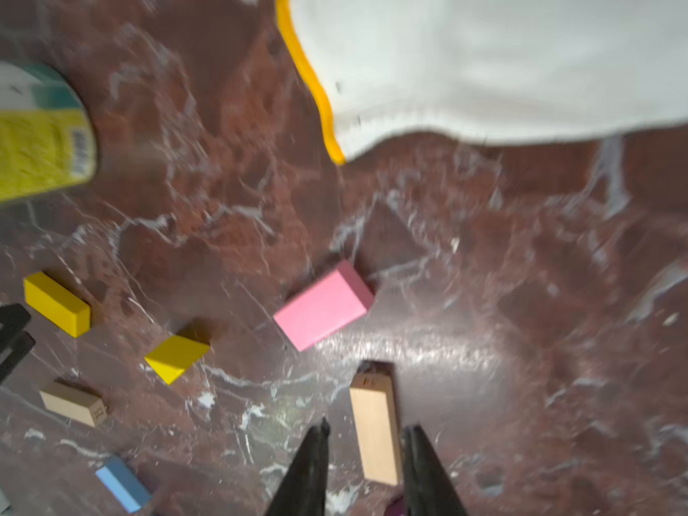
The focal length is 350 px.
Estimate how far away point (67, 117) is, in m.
0.222
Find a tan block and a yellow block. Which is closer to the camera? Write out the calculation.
Tan block: pixel (374, 413), depth ≈ 22.3 cm
Yellow block: pixel (57, 304), depth ≈ 30.2 cm
Compare the depths: 22.3 < 30.2
Answer: tan block
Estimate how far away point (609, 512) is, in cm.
20.7
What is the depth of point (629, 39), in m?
0.124
